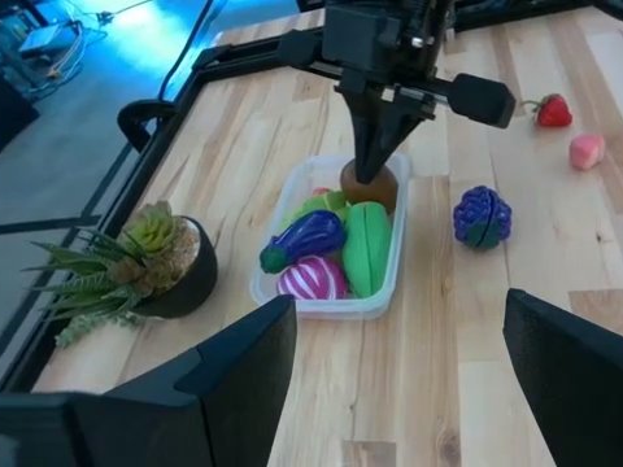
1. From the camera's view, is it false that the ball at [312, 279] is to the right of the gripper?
Yes
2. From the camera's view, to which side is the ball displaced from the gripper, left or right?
Left
